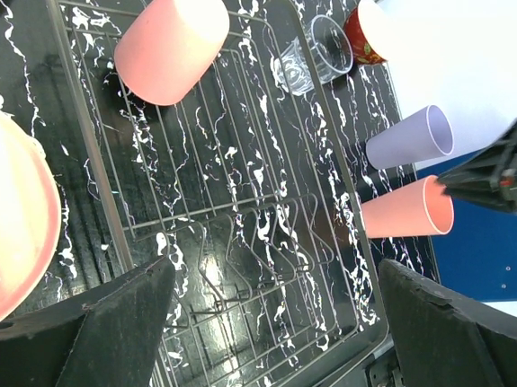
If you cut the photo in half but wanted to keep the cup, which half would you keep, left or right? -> left
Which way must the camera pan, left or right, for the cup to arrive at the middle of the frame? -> left
